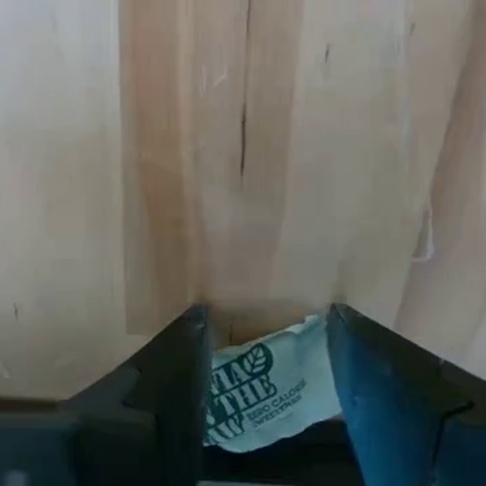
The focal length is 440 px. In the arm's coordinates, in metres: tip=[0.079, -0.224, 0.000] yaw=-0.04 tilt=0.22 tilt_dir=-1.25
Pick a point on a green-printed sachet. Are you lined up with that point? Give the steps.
Green-printed sachet: pixel (261, 392)
Going straight down, the gripper lands at: (271, 317)
Gap right in the image: about -0.002 m
Gap up in the image: about -0.023 m
Image right, in the arm's axes = (cos(yaw), sin(yaw)) = (cos(-0.04), sin(-0.04)) = (0.999, -0.040)
Image up, in the arm's axes = (-sin(yaw), cos(yaw)) = (0.040, 0.999)
Move = gap right * image right + gap up * image up = -0.002 * (0.999, -0.040) + (-0.023) * (0.040, 0.999) = (-0.003, -0.023) m
Goal = tip + move = (0.079, -0.224) + (-0.003, -0.023) = (0.076, -0.247) m
Length of the move = sqrt((-0.003)^2 + (-0.023)^2) = 0.023 m
Lined up (within 0.02 m)? 0.023 >= 0.02, so no
